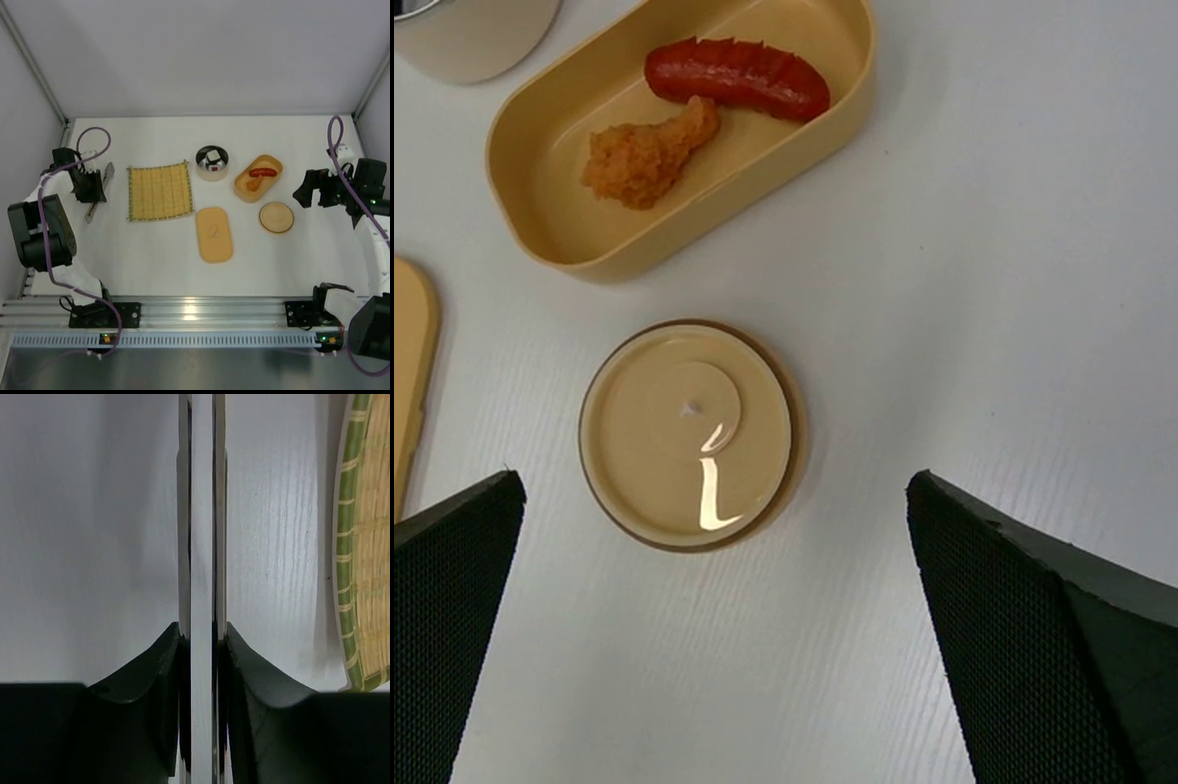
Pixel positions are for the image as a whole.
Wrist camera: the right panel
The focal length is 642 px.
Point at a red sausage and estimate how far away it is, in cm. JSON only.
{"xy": [735, 77], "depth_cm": 29.3}
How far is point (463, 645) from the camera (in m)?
0.12
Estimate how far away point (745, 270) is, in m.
0.31
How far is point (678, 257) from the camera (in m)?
0.32
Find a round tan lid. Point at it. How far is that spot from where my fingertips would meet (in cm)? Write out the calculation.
Where the fingertips would meet: pixel (710, 484), depth ≈ 14.9 cm
Round tan lid: pixel (687, 433), depth ≈ 30.4 cm
Forward = object depth - fingertip depth = 30.4 - 14.9 = 15.5 cm
Right of the fingertips ≈ -1.5 cm
Down from the fingertips ≈ -0.3 cm
Distance = √(forward² + right² + down²) = √(15.5² + (-1.5)² + (-0.3)²) = 15.6 cm
